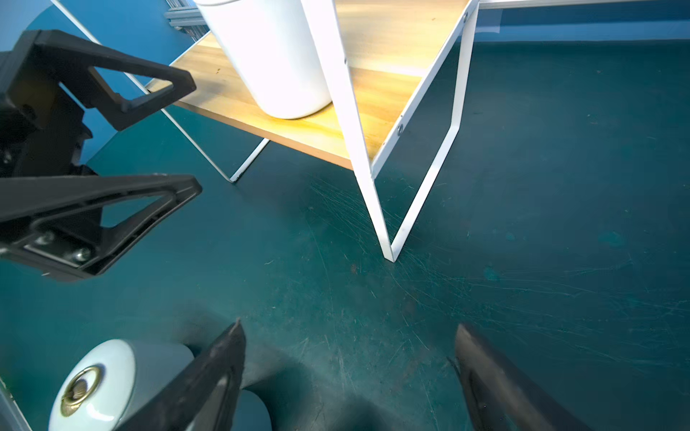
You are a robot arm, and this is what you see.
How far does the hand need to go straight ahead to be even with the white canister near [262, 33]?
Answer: The forward distance from the fingertips along the gripper's axis to the white canister near [262, 33] is 9.4 cm.
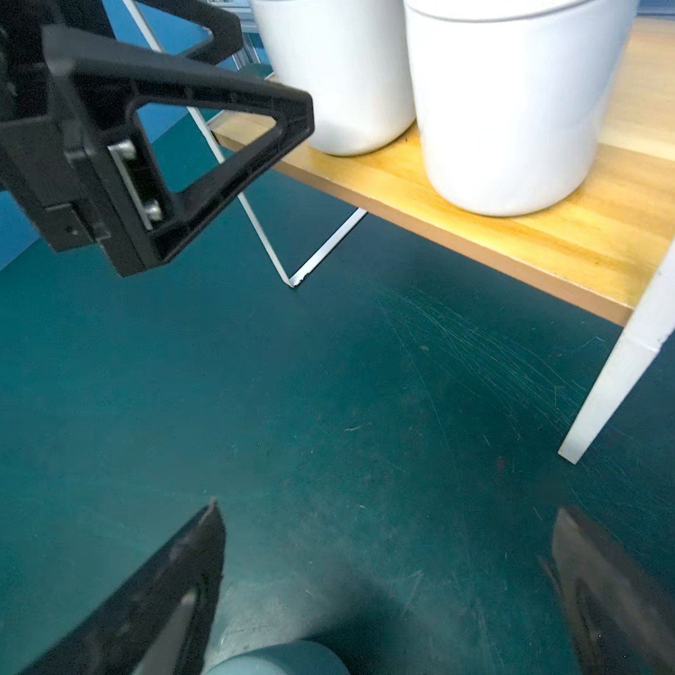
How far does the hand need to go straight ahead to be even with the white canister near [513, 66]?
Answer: The forward distance from the fingertips along the gripper's axis to the white canister near [513, 66] is 7.7 cm.
